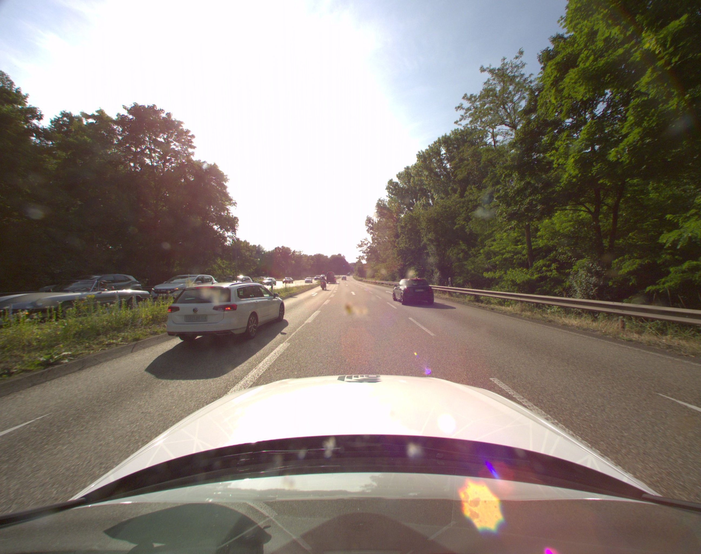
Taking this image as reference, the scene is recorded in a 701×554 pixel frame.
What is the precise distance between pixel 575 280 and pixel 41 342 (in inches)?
637

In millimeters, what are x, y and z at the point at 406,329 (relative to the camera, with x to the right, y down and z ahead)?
(1484, 1553, 7597)

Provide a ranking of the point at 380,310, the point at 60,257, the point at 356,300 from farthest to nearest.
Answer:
the point at 60,257 > the point at 356,300 > the point at 380,310

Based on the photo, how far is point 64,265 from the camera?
2176 cm

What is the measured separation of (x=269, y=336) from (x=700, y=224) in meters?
10.0

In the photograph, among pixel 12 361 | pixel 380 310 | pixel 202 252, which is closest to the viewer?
pixel 12 361

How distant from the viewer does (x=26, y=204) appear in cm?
1692

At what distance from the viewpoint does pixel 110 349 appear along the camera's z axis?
5479 mm

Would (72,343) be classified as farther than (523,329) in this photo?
No

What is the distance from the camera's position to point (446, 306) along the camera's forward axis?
42.7ft

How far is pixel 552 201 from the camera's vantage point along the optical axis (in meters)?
10.0

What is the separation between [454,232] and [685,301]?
44.9ft

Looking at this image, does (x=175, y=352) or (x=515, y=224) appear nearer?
(x=175, y=352)

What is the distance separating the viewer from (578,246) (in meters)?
11.4

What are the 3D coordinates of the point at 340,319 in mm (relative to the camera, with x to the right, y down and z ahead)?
(-564, 1584, 9560)

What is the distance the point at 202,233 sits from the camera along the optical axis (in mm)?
29630

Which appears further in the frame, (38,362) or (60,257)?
(60,257)

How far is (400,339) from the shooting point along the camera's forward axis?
627cm

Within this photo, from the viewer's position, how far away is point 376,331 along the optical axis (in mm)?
7279

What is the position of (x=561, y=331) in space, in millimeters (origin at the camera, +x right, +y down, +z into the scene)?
(5427, 1460, 6895)

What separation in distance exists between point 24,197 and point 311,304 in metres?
19.2

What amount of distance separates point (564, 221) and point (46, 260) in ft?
122

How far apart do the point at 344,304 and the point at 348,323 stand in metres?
5.89
